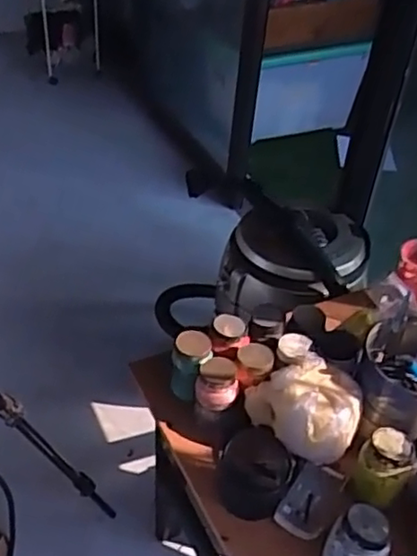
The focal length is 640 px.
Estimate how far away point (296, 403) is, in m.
0.87
